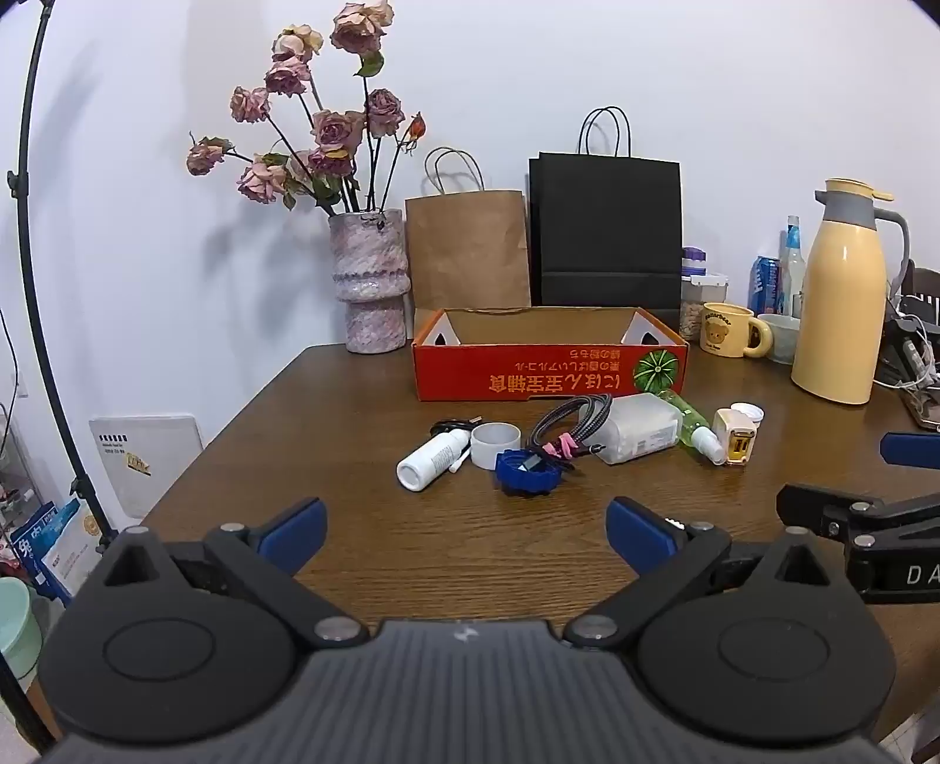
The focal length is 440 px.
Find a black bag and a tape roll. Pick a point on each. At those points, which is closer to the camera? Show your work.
Black bag: at (606, 230), depth ≈ 67.1 cm
Tape roll: at (495, 444), depth ≈ 37.9 cm
Depths: 37.9 < 67.1
Answer: tape roll
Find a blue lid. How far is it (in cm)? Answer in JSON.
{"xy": [524, 477], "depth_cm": 33.5}
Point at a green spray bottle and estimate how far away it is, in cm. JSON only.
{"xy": [697, 426], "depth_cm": 38.8}
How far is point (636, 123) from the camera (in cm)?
69.3
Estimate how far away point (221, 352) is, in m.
0.859
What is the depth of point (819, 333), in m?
0.466
